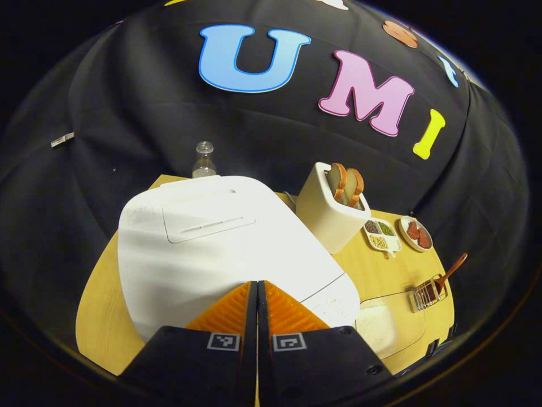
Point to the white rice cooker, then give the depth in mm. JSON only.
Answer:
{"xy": [209, 243], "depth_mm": 182}

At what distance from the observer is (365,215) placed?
35.1 cm

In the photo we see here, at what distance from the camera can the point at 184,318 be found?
0.356 feet

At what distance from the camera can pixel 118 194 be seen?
0.580 meters

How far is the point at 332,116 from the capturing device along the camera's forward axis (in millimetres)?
503

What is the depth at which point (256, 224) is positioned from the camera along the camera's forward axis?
0.708 feet

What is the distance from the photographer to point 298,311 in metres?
0.096

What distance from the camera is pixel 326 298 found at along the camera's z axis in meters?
0.146

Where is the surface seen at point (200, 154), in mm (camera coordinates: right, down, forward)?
(-164, -132, 384)

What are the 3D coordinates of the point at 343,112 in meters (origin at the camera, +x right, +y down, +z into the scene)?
(0.244, -0.336, 0.490)

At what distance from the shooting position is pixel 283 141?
1.827 ft

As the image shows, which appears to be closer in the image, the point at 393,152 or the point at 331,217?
the point at 331,217

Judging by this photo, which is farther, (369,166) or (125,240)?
(369,166)

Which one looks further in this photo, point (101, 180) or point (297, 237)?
point (101, 180)

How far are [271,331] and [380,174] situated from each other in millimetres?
746

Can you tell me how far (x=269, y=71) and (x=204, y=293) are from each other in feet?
1.891

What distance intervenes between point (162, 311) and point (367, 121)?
724 millimetres

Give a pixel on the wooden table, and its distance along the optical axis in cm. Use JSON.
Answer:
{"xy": [378, 271], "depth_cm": 41.7}

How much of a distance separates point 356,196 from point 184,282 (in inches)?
14.50
